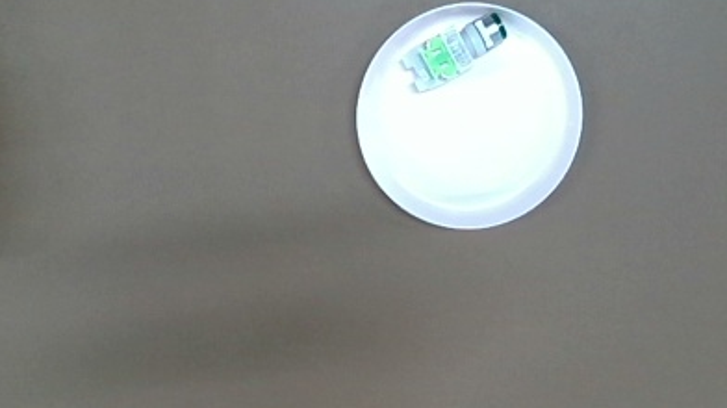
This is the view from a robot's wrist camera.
Query: Any idea how wide the white plate located at (468, 154) is (inches)? Round it. Digits only.
Result: 7
